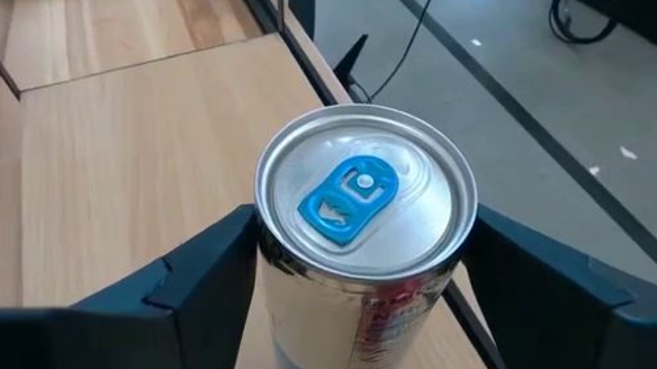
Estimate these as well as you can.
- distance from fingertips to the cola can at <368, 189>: 13 mm
